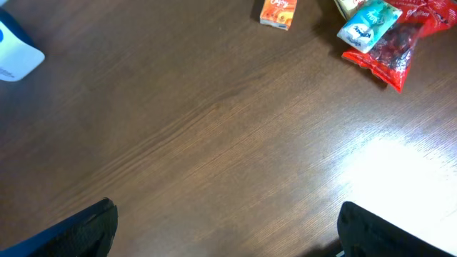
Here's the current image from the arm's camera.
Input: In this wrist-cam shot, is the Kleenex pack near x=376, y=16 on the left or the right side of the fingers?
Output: right
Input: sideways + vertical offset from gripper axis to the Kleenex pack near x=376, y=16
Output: right: 225 mm; up: 80 mm
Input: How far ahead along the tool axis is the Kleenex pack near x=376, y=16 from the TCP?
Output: 315 mm
